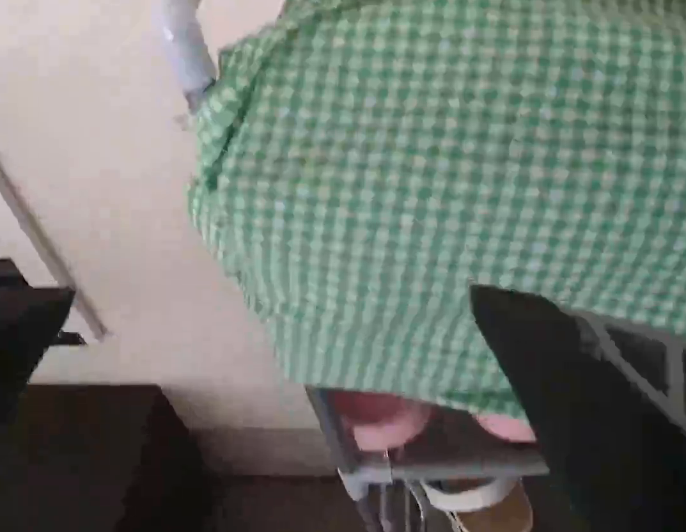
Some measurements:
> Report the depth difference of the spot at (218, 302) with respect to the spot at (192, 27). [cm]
61.4
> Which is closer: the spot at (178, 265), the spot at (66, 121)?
spot at (66, 121)
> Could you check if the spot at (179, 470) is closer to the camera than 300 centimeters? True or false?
True
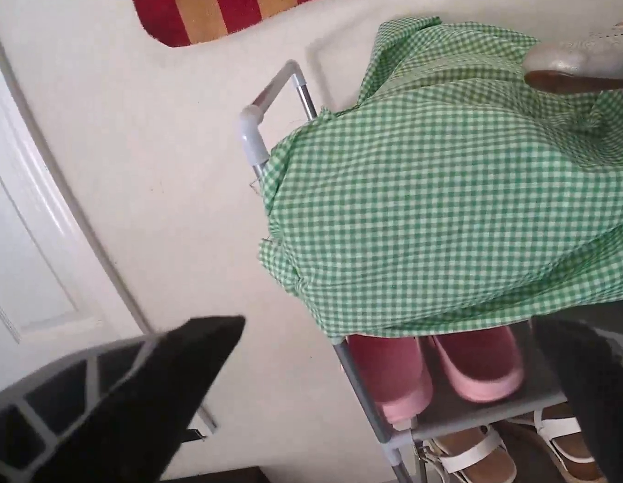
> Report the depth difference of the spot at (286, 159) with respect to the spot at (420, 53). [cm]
-12.2
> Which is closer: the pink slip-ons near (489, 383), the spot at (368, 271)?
spot at (368, 271)
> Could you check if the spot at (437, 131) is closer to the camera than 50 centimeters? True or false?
True
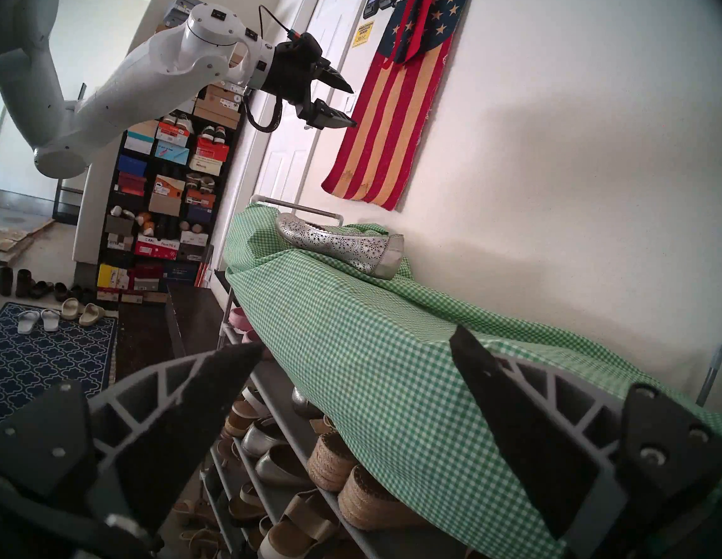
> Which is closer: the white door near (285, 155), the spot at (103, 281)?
white door near (285, 155)
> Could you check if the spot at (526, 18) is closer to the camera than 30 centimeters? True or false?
False
